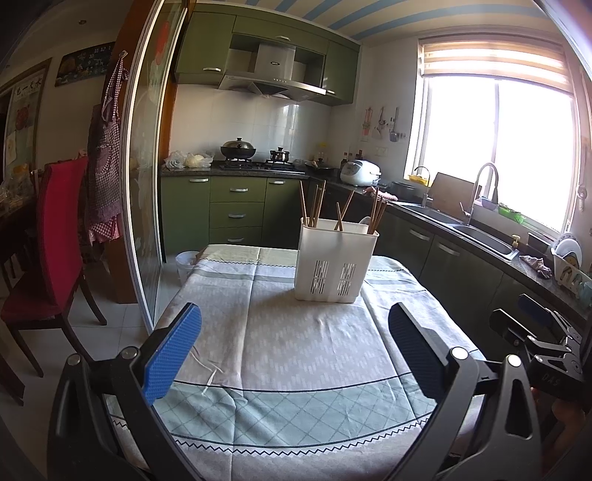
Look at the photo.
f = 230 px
At what distance from the camera does the slotted white utensil holder located at (333, 259) appear in mm? -> From the viewpoint of this photo, the slotted white utensil holder located at (333, 259) is 410 mm away.
will need to grip the slotted white utensil holder located at (333, 259), how wide is it
I need it in mm. -> The slotted white utensil holder located at (333, 259) is roughly 136 mm across.
